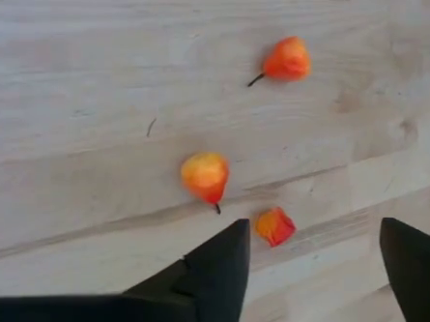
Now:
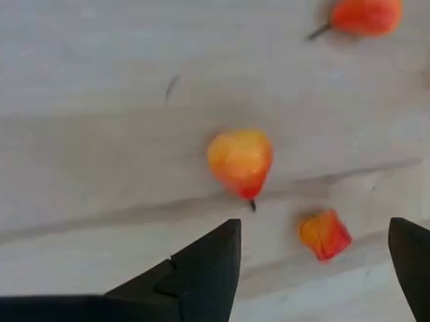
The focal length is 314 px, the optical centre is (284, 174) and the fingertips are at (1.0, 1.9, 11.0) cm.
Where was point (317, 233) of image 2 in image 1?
[268, 226]
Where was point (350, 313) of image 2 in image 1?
[305, 291]
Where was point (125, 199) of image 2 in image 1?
[119, 211]
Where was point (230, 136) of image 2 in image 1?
[197, 157]
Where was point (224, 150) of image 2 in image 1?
[193, 168]
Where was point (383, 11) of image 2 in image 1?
[297, 64]
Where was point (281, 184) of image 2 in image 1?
[237, 191]
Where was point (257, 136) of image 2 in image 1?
[217, 156]
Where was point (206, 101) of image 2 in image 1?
[177, 134]
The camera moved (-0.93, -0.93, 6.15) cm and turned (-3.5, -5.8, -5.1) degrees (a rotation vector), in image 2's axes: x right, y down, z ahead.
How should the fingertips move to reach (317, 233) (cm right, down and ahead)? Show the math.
Match in image 1: (268, 226)
Lens distortion: small
With the camera's turn undone = (268, 226) rotated by (3.5, 5.8, 5.1) degrees = (296, 206)
Disparity in y = 206 - 233 = -27 px
Pixels from centre = 206 - 174 = 32 px
Depth = (focal length * move down - pixels from centre * move ahead) / disparity = (314 * (-0.93) - 32 * 6.15) / (-27) = (-292.02 - 196.8) / (-27) = -488.82 / (-27) = 18.1 cm
Right of the camera = (x - centre x) * depth / focal length = (317 - 284) * 18.1 / 314 = 1.9 cm
Down from the camera = (y - centre y) * depth / focal length = (233 - 174) * 18.1 / 314 = 3.4 cm
Offset = (right, down, depth) - fingertips = (1.9, 3.4, 18.1) - (1.0, 1.9, 11.0) = (0.9, 1.5, 7.1) cm
Would the fingertips close on that exact spot? no
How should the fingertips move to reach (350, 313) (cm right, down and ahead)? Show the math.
Match in image 1: (305, 291)
Lens distortion: small
With the camera's turn undone = (305, 291) rotated by (3.5, 5.8, 5.1) degrees = (327, 273)
Disparity in y = 273 - 313 = -40 px
Pixels from centre = 273 - 174 = 99 px
Depth = (focal length * move down - pixels from centre * move ahead) / disparity = (314 * (-0.93) - 99 * 6.15) / (-40) = (-292.02 - 608.85) / (-40) = -900.87 / (-40) = 22.5 cm
Right of the camera = (x - centre x) * depth / focal length = (350 - 284) * 22.5 / 314 = 4.7 cm
Down from the camera = (y - centre y) * depth / focal length = (313 - 174) * 22.5 / 314 = 10.0 cm
Offset = (right, down, depth) - fingertips = (4.7, 10.0, 22.5) - (1.0, 1.9, 11.0) = (3.7, 8.1, 11.5) cm
Would the fingertips close on that exact spot? no
